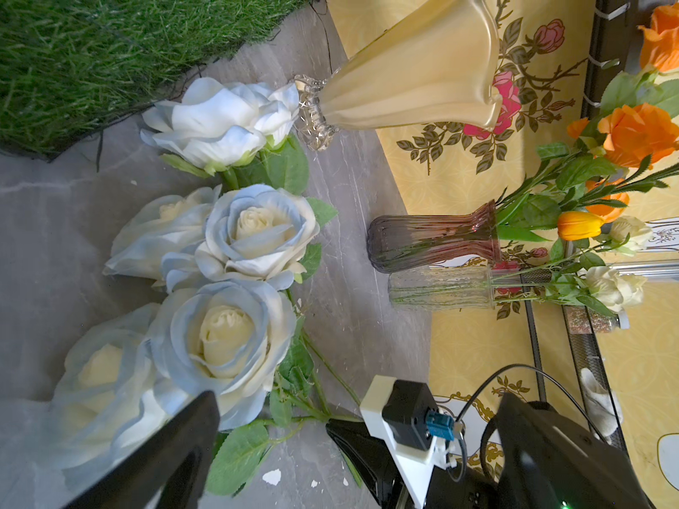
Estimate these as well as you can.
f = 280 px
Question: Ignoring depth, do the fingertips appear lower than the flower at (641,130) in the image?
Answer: Yes

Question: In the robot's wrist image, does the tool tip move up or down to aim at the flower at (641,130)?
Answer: Up

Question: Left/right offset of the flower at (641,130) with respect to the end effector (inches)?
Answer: 12.0 inches to the right

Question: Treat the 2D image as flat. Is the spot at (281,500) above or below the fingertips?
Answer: Below

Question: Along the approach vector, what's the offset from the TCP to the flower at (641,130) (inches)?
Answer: 10.1 inches

